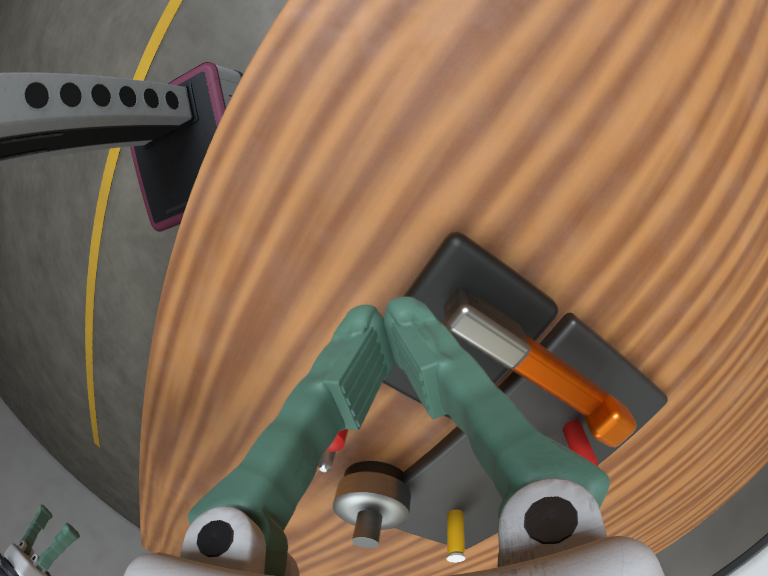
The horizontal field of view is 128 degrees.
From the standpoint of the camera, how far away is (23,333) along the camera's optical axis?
5.466ft

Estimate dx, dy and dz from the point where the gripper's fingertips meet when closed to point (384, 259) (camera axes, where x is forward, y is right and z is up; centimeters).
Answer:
(20.4, -0.2, 4.5)

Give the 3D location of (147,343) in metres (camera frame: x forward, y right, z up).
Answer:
(1.413, -1.169, -0.274)

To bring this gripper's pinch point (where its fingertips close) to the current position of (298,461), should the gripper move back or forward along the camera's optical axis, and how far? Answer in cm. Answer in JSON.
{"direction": "back", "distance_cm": 5.4}

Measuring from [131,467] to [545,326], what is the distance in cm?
313.4

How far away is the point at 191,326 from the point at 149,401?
0.751 feet

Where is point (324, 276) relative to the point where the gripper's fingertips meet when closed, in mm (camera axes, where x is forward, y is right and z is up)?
(218, -64, 29)

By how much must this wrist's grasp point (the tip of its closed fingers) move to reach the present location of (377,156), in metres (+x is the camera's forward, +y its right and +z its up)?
(0.167, -0.008, 0.138)

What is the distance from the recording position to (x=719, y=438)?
1.276 ft

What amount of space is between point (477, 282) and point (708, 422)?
0.540 m

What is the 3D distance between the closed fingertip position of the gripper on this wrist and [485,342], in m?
0.161

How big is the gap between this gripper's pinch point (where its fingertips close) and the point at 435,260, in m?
0.183

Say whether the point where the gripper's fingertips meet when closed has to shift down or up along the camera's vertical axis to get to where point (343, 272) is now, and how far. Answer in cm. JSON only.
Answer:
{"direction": "up", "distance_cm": 3.3}

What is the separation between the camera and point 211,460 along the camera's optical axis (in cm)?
51.7

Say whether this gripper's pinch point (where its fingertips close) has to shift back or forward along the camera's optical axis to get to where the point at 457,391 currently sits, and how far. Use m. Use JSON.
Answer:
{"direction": "back", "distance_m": 0.051}

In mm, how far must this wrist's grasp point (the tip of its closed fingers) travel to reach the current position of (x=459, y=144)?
223

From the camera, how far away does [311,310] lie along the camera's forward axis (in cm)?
37.0

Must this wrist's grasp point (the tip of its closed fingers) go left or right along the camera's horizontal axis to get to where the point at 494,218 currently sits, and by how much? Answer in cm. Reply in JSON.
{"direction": "right", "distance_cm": 10.2}

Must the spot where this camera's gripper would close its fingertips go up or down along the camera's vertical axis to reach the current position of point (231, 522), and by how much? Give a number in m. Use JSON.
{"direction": "down", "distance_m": 0.032}

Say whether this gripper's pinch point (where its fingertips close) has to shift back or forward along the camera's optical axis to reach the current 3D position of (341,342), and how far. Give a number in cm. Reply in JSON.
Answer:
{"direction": "back", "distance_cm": 1.9}
